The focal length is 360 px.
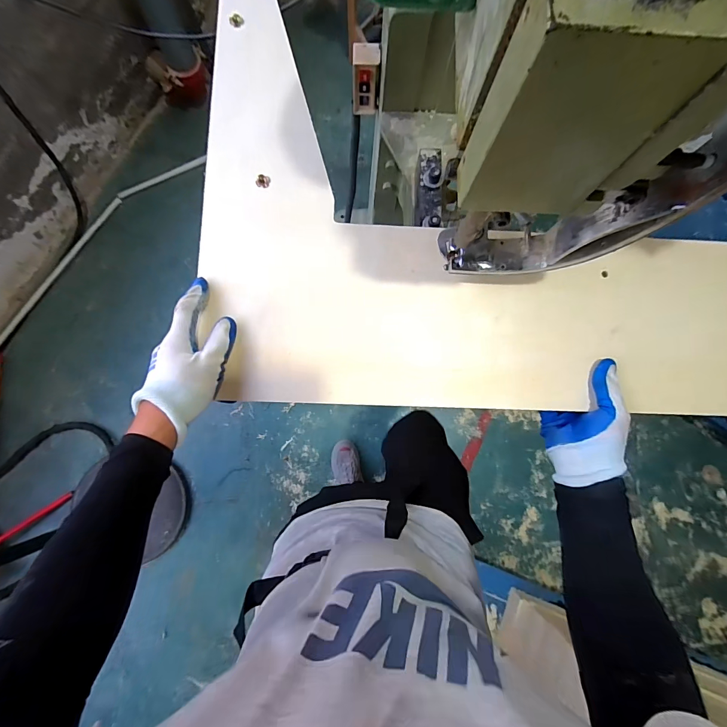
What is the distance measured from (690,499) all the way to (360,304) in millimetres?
1673

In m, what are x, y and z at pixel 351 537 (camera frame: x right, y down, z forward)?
(-0.018, 0.253, 0.519)

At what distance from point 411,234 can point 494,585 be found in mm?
1265

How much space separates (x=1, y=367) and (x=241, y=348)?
152.6cm

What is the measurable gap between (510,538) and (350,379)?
1.244 metres

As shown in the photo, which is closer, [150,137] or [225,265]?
[225,265]

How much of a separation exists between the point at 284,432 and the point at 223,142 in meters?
1.106

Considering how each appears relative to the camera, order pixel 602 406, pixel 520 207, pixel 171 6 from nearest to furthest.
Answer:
pixel 520 207 < pixel 602 406 < pixel 171 6

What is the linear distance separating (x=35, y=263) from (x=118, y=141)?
604 mm

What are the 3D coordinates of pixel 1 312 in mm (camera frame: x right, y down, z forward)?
(-1408, -199, 1389)

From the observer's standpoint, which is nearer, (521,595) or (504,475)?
(521,595)

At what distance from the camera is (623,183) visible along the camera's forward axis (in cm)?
22.2

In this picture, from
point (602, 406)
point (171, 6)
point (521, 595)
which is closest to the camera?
point (602, 406)

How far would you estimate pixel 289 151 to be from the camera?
44.4cm

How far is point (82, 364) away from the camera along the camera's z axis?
138.7cm

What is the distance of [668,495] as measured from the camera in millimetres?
1373

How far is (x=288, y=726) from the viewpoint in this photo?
18.2cm

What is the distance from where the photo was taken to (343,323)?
43.3 cm

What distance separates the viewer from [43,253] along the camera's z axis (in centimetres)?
141.5

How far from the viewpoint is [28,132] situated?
1.190 meters

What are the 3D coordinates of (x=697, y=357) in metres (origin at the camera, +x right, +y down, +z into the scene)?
(0.412, -0.008, 0.440)

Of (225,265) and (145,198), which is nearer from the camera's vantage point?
(225,265)

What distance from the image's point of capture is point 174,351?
36.6cm
